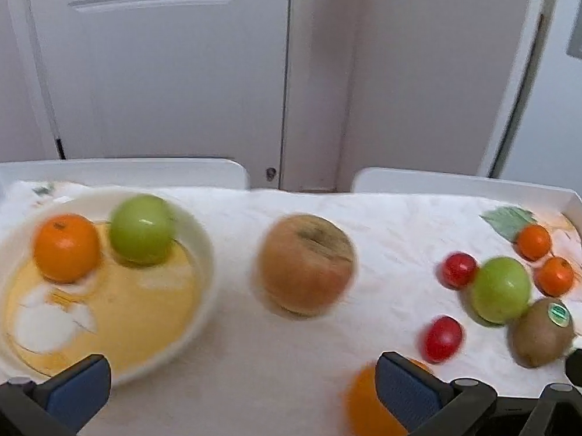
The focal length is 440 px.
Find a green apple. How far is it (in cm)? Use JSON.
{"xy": [143, 221], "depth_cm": 32.3}
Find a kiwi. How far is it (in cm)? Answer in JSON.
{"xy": [541, 334], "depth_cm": 27.2}
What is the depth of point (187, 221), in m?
0.354
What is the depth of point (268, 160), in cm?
141.7
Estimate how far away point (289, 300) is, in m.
0.300
